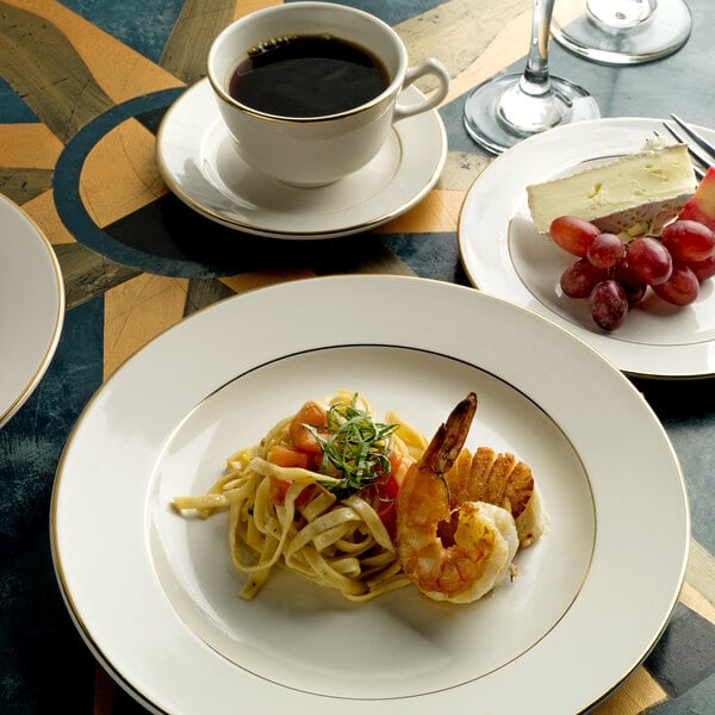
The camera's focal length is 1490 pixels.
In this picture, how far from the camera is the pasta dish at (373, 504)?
Roughly 656 mm.
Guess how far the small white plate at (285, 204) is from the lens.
Roughly 795 mm.
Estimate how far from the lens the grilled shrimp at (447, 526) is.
Roughly 636 mm.
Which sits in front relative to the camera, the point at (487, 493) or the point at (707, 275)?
The point at (487, 493).
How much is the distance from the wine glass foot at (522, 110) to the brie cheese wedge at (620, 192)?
Roughly 124 mm.
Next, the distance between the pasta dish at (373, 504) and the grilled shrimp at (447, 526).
Roughly 38 mm.
